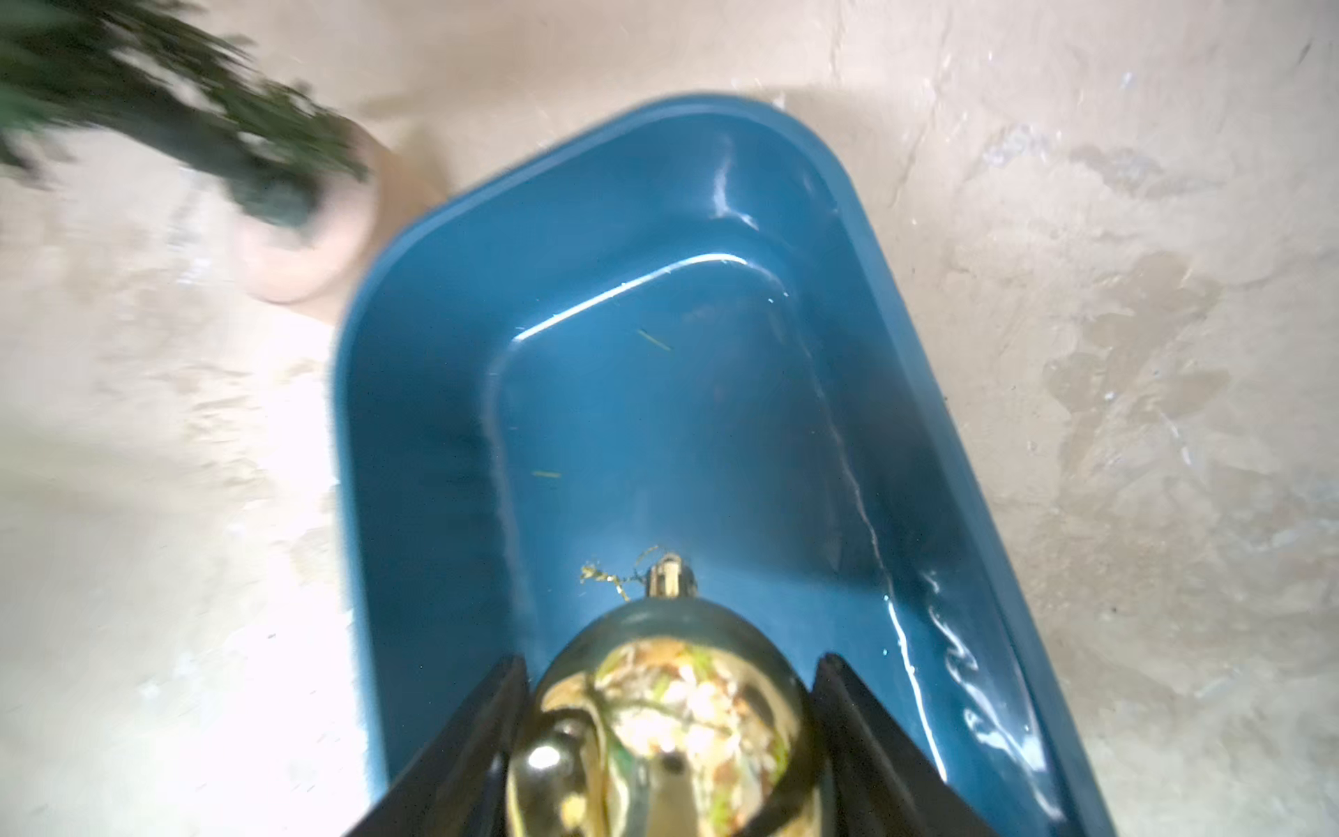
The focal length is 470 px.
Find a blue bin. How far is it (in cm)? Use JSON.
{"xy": [630, 367], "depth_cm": 19.2}
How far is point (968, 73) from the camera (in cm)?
18.0
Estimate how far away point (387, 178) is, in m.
0.19
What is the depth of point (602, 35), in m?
0.23
